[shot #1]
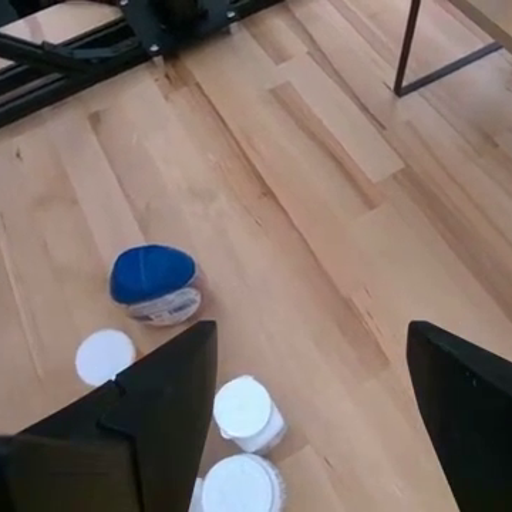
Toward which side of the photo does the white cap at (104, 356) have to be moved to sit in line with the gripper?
right
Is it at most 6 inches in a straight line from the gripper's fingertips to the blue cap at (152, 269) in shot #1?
no
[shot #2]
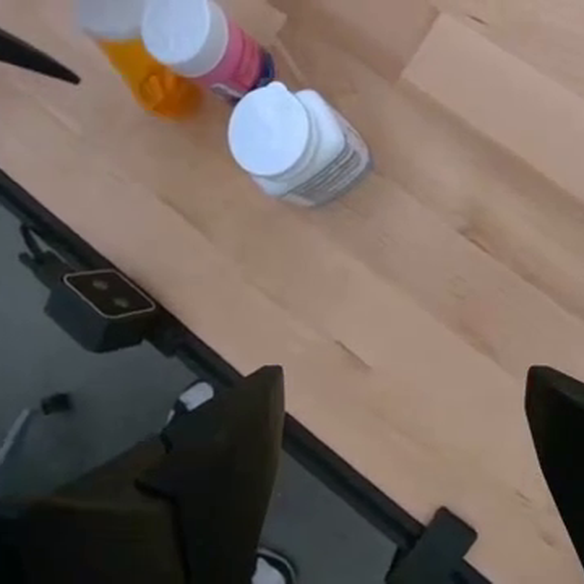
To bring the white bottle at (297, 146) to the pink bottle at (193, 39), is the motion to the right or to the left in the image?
left
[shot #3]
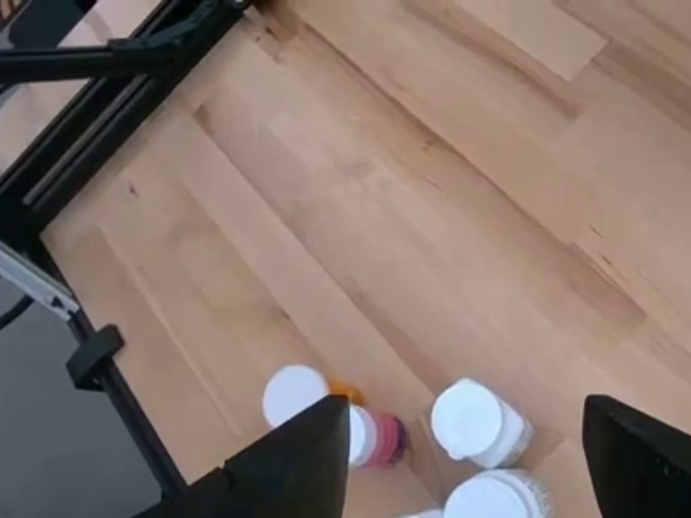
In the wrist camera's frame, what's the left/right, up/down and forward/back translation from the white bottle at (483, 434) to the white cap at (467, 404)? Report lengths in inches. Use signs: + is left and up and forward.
[0.3, 0.6, 0.3]
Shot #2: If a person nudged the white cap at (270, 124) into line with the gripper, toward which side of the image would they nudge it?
right
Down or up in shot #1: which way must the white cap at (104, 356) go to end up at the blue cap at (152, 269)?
up
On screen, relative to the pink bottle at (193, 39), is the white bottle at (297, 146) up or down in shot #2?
down
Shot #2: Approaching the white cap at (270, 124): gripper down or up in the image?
up
